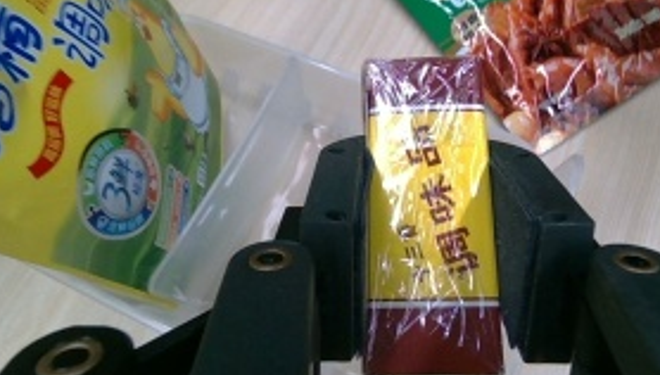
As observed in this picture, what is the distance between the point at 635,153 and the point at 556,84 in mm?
61

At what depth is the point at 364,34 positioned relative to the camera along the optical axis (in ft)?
1.101

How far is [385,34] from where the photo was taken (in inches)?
13.14

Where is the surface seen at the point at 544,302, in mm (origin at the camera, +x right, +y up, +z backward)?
(35, -19, -81)

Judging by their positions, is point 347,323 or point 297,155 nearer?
point 347,323

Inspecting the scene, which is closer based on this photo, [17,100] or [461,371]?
[461,371]

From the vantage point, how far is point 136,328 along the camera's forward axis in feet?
0.901

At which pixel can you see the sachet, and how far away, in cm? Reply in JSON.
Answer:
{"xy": [430, 214], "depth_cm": 10.2}

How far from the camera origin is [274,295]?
0.069 metres

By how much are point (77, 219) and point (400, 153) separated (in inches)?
5.10

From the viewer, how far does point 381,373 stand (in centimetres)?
9.5

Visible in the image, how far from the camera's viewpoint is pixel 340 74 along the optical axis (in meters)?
0.262

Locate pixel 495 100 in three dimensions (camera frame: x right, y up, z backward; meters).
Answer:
(0.099, 0.052, -0.300)

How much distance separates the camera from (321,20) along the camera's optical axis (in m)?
0.343

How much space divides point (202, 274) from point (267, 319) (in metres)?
0.206

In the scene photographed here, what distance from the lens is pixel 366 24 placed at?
0.338m

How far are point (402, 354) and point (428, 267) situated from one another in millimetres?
17

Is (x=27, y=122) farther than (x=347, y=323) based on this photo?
Yes

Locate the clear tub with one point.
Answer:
[240, 153]
